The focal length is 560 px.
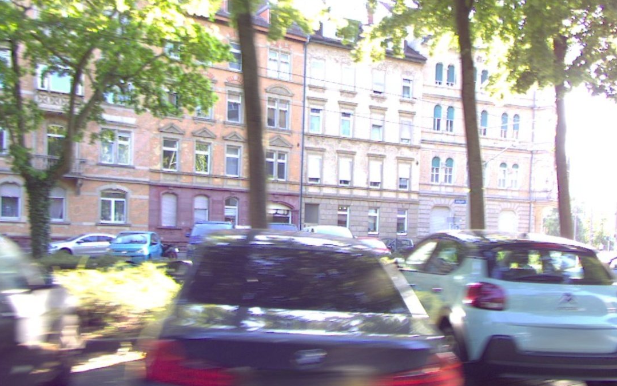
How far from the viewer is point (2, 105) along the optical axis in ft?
61.7

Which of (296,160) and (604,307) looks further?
(296,160)

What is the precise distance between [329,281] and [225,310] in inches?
27.7

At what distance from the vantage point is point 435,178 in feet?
160

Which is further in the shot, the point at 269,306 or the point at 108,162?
the point at 108,162

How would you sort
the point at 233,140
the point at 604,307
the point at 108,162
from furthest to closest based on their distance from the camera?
1. the point at 233,140
2. the point at 108,162
3. the point at 604,307

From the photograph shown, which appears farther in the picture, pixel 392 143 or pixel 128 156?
pixel 392 143

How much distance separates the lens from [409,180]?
47404 mm

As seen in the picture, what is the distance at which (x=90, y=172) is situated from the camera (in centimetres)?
3377

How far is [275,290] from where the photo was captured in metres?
3.09

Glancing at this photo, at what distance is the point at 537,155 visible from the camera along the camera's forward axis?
171 feet

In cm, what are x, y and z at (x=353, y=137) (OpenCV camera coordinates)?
(345, -412, 4496)

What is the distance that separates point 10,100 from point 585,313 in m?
19.9

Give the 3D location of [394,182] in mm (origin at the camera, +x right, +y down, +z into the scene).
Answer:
(6985, -815, 46646)

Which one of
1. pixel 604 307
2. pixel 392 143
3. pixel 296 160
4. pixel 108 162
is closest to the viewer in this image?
pixel 604 307

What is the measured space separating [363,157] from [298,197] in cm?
657

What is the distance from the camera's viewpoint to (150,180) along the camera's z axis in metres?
35.9

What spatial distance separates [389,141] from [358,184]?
14.6 ft

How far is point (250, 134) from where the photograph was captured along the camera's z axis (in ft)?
27.0

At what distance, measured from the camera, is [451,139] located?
49.0 meters

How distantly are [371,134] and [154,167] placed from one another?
1806cm

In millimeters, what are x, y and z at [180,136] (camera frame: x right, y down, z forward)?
(-8486, -3550, 37338)

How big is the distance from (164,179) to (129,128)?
3734 millimetres
